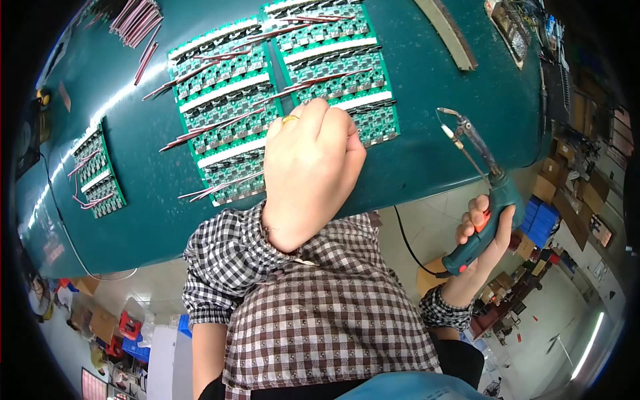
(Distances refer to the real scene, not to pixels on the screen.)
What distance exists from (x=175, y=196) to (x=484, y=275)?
436mm

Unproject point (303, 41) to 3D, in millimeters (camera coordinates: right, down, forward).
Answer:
(-22, -155, 149)

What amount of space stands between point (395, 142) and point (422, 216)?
1230 mm

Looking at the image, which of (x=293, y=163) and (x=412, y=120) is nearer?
(x=293, y=163)

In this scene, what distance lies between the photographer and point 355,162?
188 mm

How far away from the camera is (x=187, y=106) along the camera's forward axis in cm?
14.8

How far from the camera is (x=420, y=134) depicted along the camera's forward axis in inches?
9.03

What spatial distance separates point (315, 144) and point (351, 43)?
11.7 cm

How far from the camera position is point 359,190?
25.0 cm

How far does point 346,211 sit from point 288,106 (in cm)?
14.6

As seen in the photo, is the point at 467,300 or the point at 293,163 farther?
the point at 467,300

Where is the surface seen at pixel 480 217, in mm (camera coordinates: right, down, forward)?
(187, 17, 196)

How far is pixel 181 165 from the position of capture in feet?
0.60

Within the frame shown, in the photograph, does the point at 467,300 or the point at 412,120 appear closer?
the point at 412,120

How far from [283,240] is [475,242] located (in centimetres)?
23.1

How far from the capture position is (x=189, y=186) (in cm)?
19.6

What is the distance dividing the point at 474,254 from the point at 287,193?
242mm

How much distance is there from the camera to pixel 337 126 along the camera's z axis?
15.3 cm

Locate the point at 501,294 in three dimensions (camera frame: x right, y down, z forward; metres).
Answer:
(3.158, 1.641, 2.373)

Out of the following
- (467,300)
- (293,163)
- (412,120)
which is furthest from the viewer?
(467,300)

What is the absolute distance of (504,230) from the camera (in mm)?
176

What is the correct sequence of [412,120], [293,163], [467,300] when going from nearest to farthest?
[293,163] < [412,120] < [467,300]

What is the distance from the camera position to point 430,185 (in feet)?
0.90
